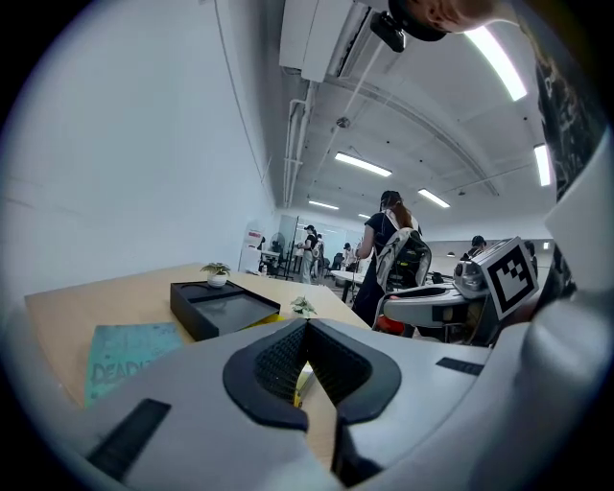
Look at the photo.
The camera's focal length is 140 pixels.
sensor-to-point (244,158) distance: 5.1 ft
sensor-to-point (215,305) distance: 1.0 ft
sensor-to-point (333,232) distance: 17.9 ft
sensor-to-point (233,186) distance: 4.9 ft
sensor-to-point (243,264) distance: 7.7 ft
